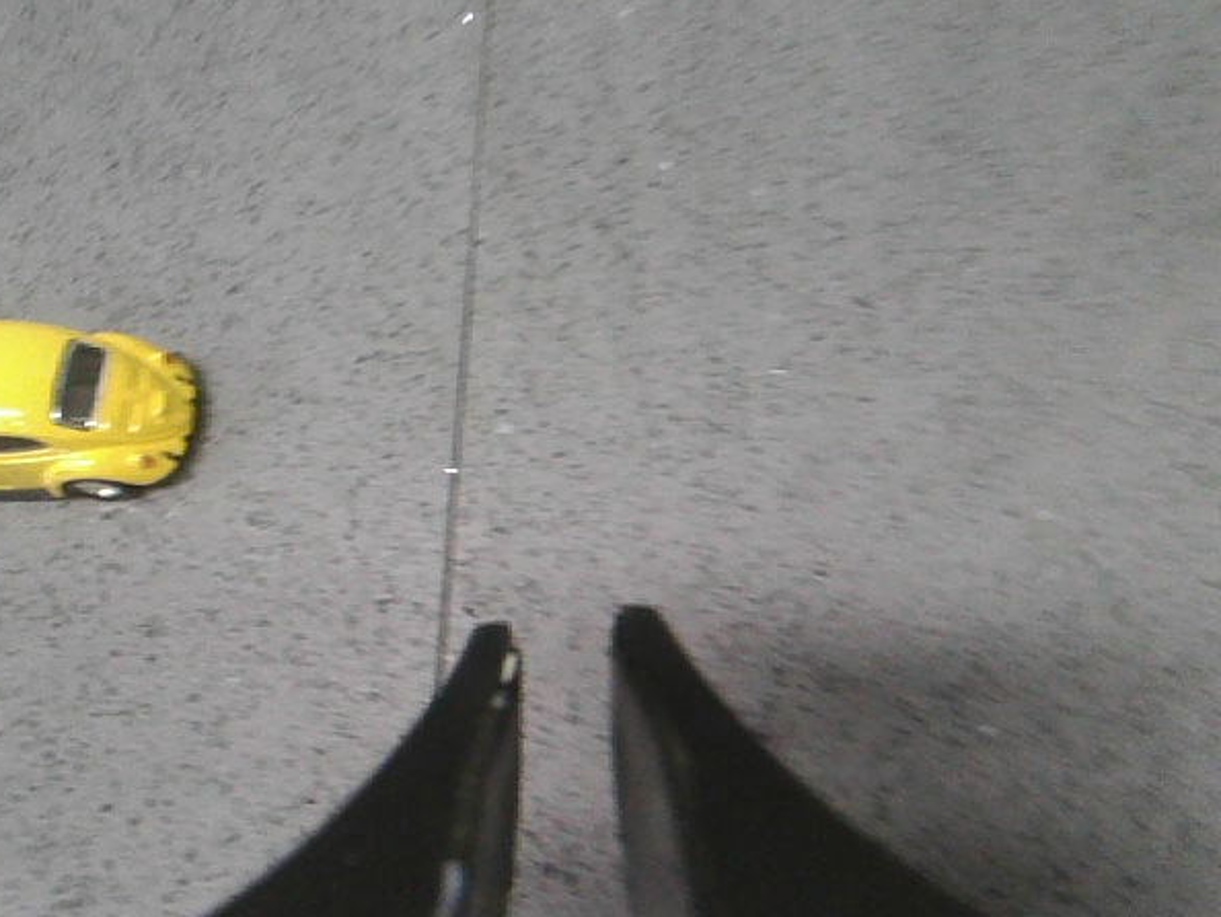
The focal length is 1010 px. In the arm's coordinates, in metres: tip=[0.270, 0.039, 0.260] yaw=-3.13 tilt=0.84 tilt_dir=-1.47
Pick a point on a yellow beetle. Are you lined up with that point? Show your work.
Yellow beetle: at (21, 408)
Where the gripper would land if lowered vertically: (644, 828)
Gap right in the picture: about -0.159 m
Gap up in the picture: about 0.105 m
Picture right, in the arm's axes = (cos(yaw), sin(yaw)) = (cos(-3.13), sin(-3.13)) = (-1.000, -0.012)
Picture up, in the arm's axes = (-sin(yaw), cos(yaw)) = (0.012, -1.000)
Move = gap right * picture right + gap up * picture up = -0.159 * (-1.000, -0.012) + 0.105 * (0.012, -1.000) = (0.160, -0.103) m
Goal = tip + move = (0.270, 0.039) + (0.160, -0.103) = (0.430, -0.064) m
Distance to move = sqrt(0.160^2 + (-0.103)^2) = 0.190 m
Lined up (within 0.02 m)? 0.190 >= 0.02, so no
